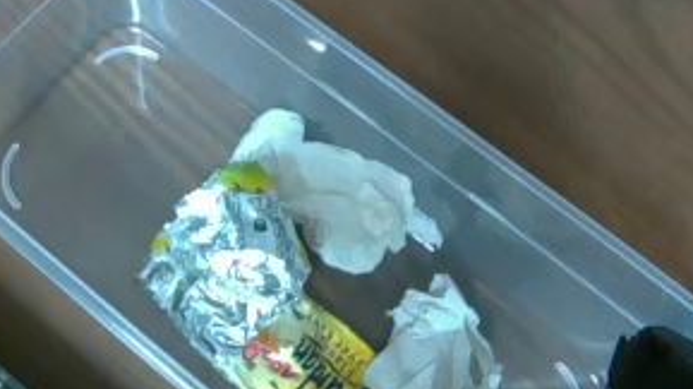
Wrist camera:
> If I nudge the crinkled foil wrapper closer to the paper wad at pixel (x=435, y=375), which way does it travel in the photo, left or right?
right
> To tow the crinkled foil wrapper farther from the paper wad, which way should the robot drag it, right or left?
left
